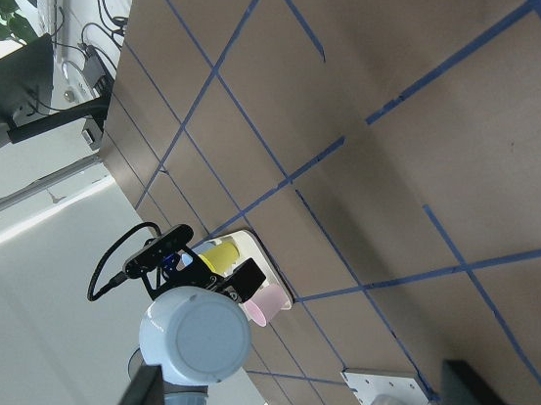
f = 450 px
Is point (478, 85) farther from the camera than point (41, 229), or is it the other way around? point (41, 229)
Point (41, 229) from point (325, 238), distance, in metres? ~2.140 m
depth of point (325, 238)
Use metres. ~0.830 m
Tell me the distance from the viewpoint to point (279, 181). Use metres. ~0.849 m
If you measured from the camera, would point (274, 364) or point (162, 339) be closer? point (162, 339)
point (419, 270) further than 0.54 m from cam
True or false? true
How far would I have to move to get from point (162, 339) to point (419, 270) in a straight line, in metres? ~0.496 m
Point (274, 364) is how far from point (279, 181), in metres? ~0.754 m
